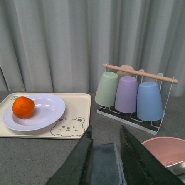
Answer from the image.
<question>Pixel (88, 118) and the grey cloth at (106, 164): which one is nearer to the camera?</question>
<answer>The grey cloth at (106, 164)</answer>
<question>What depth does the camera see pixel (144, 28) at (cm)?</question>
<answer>62.7 cm</answer>
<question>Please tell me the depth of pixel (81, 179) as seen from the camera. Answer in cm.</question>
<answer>6.1 cm</answer>
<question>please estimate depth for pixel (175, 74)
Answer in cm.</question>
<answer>70.0 cm</answer>
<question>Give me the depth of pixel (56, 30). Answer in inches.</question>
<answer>23.7 in</answer>
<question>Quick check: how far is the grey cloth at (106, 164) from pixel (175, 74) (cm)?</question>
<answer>53.0 cm</answer>
